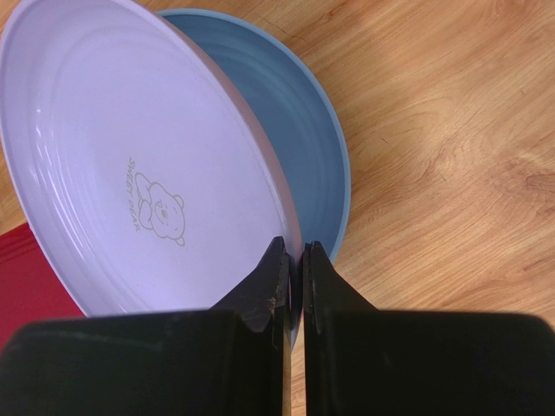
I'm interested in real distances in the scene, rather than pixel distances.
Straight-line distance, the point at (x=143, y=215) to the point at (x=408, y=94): sixteen centimetres.
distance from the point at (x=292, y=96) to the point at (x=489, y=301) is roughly seventeen centimetres
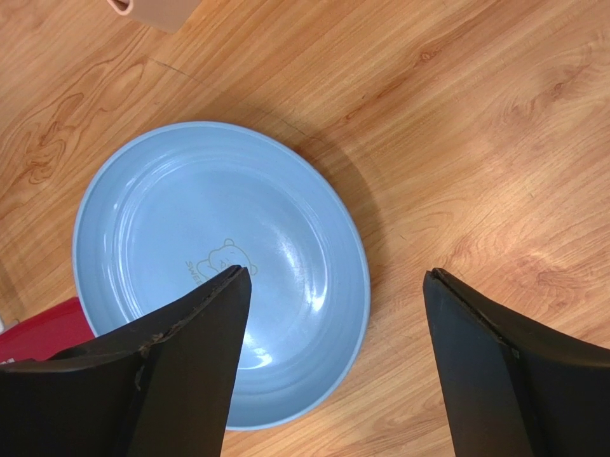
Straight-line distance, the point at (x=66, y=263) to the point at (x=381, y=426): twenty-six centimetres.
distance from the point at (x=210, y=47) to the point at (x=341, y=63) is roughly eight centimetres
